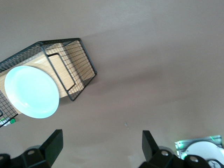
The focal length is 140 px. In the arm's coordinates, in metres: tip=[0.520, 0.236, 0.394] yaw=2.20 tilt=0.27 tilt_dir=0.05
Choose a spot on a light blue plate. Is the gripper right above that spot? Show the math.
Light blue plate: at (31, 91)
Spot straight below the gripper: (124, 65)
Error right in the image ≈ -0.298 m
Error up in the image ≈ -0.060 m
Image right, in the arm's axes = (cos(yaw), sin(yaw)) = (cos(2.20), sin(2.20)) = (-0.589, 0.808)
Image up, in the arm's axes = (-sin(yaw), cos(yaw)) = (-0.808, -0.589)
Move = error right * image right + error up * image up = -0.298 * (-0.589, 0.808) + (-0.060) * (-0.808, -0.589) = (0.224, -0.205) m
Goal = tip + move = (0.520, 0.236) + (0.224, -0.205) = (0.744, 0.031) m
Length of the move = sqrt(0.224^2 + (-0.205)^2) = 0.304 m
Lined up (within 0.02 m)? 0.304 >= 0.02, so no
